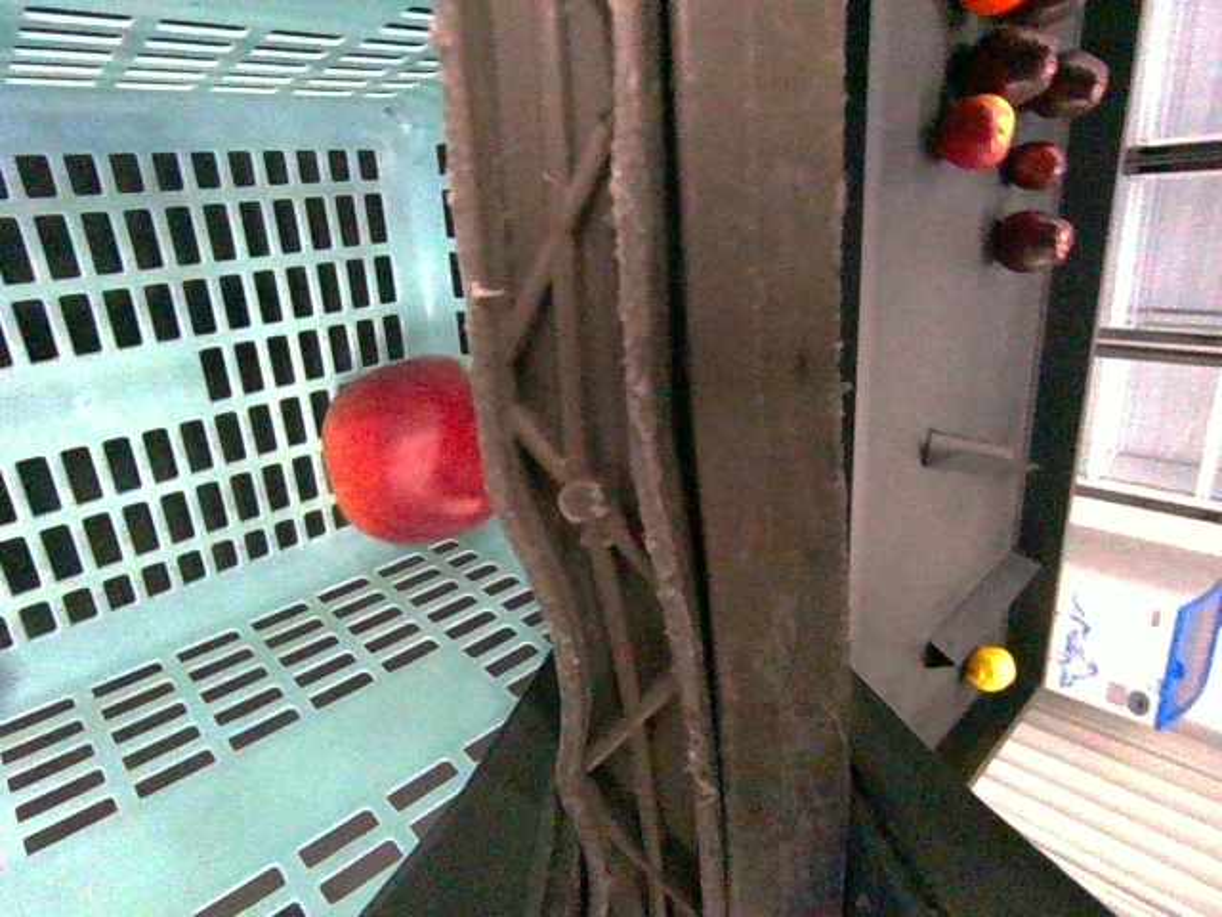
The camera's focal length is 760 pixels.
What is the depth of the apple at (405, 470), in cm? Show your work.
True size ≈ 7.7 cm
Opposite edges: (388, 366), (417, 543)
Apparent size = √((417 - 388)² + (543 - 366)²) = 179 px
Distance from the camera = focal length × true size / apparent size = 760 × 7.7 / 179 = 32.7 cm
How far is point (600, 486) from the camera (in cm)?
7.0
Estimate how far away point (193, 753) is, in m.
0.259
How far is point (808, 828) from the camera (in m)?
0.069
